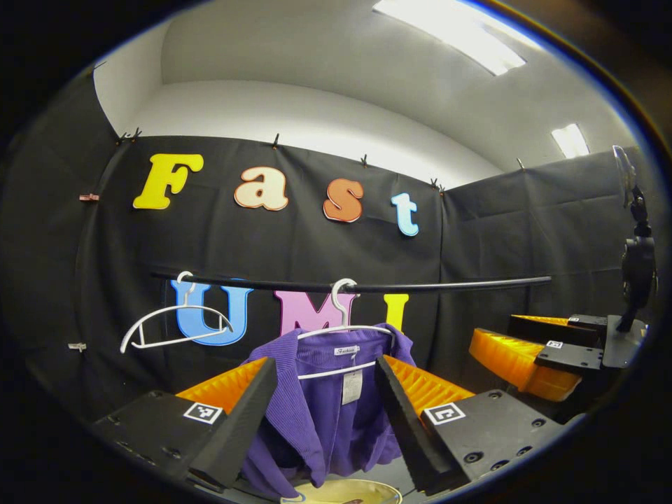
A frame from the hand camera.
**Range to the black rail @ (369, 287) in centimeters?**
Approx. 36.7 centimeters.

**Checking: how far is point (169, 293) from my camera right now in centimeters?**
Approx. 68.8 centimeters.

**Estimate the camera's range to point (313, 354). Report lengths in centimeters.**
Approx. 34.6 centimeters.

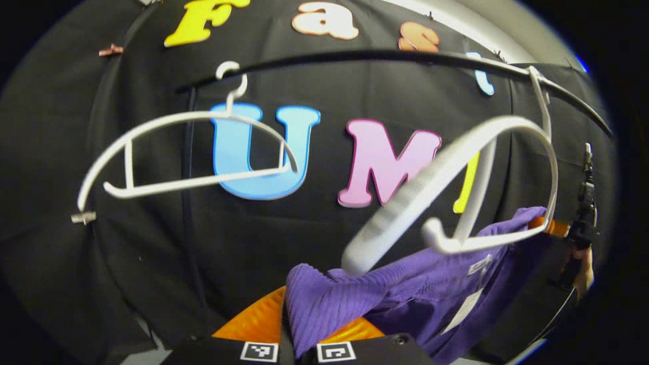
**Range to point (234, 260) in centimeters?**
Approx. 62.3 centimeters.

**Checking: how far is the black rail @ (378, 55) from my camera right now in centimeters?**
Approx. 16.5 centimeters.

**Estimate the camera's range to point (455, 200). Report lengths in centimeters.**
Approx. 73.2 centimeters.

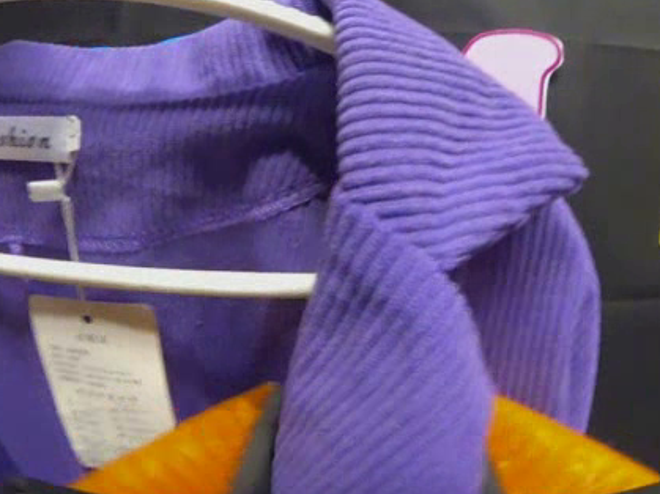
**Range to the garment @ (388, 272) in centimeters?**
Approx. 9.1 centimeters.

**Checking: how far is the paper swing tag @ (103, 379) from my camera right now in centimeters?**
Approx. 15.6 centimeters.

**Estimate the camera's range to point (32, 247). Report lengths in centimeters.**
Approx. 14.3 centimeters.

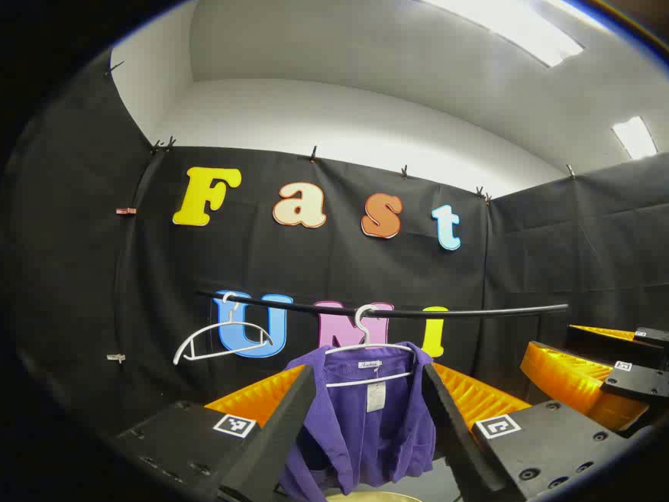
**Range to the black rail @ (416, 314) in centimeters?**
Approx. 43.4 centimeters.

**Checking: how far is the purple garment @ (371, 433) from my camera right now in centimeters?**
Approx. 44.6 centimeters.

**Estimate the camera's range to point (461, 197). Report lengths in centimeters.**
Approx. 127.2 centimeters.

